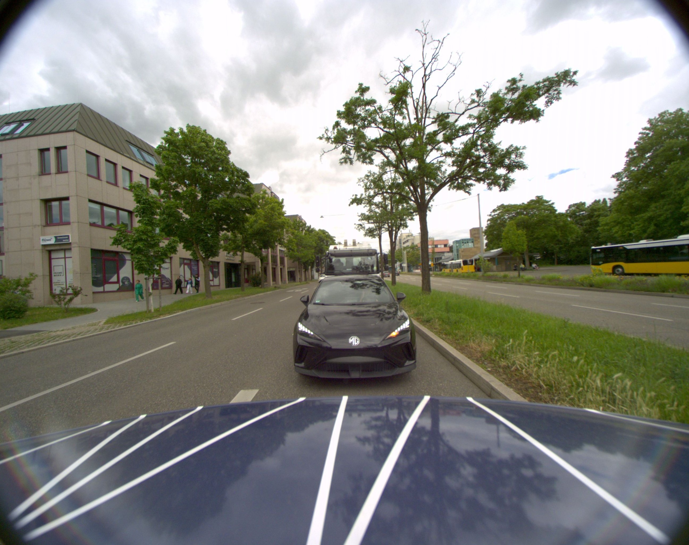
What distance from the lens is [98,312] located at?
43.2ft

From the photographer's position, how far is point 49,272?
15.9 m

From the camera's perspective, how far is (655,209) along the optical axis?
22.4 m

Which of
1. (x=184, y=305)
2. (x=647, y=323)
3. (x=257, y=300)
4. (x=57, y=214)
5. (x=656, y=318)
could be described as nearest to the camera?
(x=647, y=323)

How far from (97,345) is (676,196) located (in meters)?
39.5

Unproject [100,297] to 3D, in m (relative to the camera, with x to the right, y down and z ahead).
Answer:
(-16.98, 1.57, 16.73)

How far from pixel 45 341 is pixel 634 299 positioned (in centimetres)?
2298

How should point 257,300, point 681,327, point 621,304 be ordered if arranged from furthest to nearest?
point 257,300, point 621,304, point 681,327

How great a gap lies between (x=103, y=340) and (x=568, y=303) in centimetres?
1738

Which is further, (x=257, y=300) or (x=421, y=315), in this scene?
(x=257, y=300)

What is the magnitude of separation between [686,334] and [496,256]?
157 feet

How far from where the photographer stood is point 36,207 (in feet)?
51.3

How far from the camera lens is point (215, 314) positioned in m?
11.3

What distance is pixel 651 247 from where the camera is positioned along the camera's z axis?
1940 cm

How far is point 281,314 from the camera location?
1071cm

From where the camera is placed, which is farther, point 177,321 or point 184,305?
point 184,305

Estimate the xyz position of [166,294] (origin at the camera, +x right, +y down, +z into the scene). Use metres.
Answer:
(-16.42, 1.80, 22.16)

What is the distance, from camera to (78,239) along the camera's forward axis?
50.4 feet

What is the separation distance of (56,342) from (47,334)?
2895 mm

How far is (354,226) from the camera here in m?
21.6

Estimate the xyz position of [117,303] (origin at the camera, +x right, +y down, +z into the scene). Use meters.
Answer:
(-15.77, 1.93, 16.72)

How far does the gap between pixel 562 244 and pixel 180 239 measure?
7488cm

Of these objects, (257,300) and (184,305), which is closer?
(184,305)
